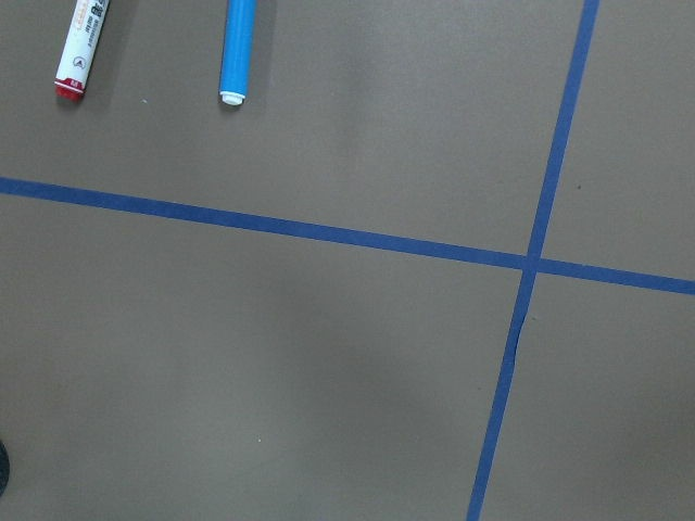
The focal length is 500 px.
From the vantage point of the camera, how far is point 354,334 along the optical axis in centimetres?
34.8

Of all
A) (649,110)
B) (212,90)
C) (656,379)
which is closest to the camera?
(212,90)

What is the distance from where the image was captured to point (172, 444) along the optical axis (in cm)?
35.1

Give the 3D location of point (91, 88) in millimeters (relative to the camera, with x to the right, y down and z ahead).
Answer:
(-157, -105, 307)

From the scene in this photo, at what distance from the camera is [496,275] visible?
349 millimetres

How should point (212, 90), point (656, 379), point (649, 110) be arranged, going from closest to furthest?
point (212, 90) < point (649, 110) < point (656, 379)

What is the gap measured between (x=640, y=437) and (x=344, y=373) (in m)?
0.23

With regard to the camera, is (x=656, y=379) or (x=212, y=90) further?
(x=656, y=379)

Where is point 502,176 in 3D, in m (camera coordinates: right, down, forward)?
(0.104, -0.055, 0.337)

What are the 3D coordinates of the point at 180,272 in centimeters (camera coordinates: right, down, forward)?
(-11.0, 0.9, 33.1)

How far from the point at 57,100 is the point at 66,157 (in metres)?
0.04

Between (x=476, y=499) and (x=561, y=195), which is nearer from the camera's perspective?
(x=561, y=195)

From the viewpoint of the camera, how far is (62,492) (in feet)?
1.15

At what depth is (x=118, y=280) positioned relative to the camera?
1.078ft

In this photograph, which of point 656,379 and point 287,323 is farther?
point 656,379

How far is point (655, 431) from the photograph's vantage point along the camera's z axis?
1.248ft

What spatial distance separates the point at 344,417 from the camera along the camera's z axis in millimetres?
358

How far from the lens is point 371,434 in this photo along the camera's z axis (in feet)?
1.19

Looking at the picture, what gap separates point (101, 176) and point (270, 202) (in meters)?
0.11

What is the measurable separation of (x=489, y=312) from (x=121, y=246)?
0.827 ft

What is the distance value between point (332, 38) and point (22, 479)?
365mm

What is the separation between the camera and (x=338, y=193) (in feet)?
1.08

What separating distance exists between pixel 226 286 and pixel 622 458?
1.065 feet
